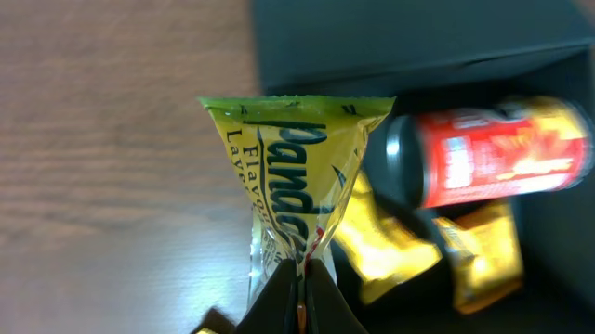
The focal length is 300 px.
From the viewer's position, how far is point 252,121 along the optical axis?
0.08m

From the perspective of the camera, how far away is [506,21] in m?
0.18

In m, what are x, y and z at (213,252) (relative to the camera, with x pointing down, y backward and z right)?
(0.071, -0.249, -0.072)

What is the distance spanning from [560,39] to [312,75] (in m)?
0.14

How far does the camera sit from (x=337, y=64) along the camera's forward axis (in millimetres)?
167

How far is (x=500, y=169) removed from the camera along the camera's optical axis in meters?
0.17

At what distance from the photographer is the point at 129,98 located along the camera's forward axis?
0.24 metres

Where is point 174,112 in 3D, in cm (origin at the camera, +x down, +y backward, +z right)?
(-4.5, -24.4, -10.2)

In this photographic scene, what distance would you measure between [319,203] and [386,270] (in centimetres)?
15.5

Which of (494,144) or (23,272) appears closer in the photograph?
(494,144)

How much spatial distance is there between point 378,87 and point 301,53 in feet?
0.18

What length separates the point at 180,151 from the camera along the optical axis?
0.805 feet

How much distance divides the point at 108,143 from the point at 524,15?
305 mm

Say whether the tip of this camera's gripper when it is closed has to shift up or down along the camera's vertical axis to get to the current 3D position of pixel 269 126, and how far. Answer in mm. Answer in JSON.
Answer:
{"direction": "up", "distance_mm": 44}

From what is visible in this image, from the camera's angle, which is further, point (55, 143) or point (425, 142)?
point (55, 143)

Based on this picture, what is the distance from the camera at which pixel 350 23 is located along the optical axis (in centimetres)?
17.8

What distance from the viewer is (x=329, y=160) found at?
0.263ft

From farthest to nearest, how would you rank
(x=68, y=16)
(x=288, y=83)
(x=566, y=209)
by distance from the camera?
(x=68, y=16), (x=566, y=209), (x=288, y=83)

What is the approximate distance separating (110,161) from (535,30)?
0.31m

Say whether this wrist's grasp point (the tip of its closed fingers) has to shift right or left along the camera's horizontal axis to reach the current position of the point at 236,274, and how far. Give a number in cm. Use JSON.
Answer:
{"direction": "left", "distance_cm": 5.2}

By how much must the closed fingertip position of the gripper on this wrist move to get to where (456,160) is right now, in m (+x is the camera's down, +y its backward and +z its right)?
(-0.037, -0.075, 0.089)

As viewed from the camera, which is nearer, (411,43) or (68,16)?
(411,43)

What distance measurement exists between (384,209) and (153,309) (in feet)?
0.68

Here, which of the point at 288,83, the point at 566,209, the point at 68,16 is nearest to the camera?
the point at 288,83

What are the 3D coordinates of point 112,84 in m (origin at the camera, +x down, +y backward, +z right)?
(-0.067, -0.241, -0.151)

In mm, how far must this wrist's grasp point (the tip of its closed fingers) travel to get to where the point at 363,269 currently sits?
134

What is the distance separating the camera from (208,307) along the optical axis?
9.86 inches
